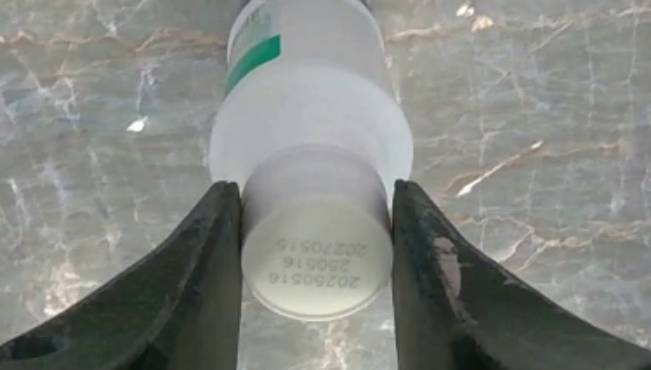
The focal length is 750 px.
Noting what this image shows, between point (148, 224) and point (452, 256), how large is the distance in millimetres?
166

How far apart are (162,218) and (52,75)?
0.059 metres

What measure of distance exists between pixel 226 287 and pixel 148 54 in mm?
142

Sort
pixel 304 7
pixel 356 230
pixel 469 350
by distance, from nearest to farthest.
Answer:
1. pixel 469 350
2. pixel 356 230
3. pixel 304 7

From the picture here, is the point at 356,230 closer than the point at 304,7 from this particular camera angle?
Yes

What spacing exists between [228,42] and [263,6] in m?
0.017

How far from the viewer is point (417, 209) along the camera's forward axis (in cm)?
12.4

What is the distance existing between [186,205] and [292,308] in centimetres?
12.0

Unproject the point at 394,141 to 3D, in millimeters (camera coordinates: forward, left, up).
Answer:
(155, -14, 9)

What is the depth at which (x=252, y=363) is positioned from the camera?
3.85 inches

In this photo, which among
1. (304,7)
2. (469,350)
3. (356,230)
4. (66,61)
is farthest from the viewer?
(66,61)

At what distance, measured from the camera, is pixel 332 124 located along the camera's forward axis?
0.145m

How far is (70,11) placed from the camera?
0.211 m

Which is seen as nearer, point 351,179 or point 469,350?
point 469,350

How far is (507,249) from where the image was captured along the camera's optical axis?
0.273 m

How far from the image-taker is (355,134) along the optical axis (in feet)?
0.476

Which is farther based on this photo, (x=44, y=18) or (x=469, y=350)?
(x=44, y=18)

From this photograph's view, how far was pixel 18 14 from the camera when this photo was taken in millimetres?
210

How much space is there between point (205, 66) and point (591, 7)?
4.70 inches

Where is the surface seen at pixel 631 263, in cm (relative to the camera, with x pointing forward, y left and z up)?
(28.3, -11.4, -2.9)

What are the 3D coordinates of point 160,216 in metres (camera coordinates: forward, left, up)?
(0.251, 0.055, -0.010)

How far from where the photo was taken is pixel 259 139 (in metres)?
0.145

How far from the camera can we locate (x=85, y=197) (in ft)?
0.802
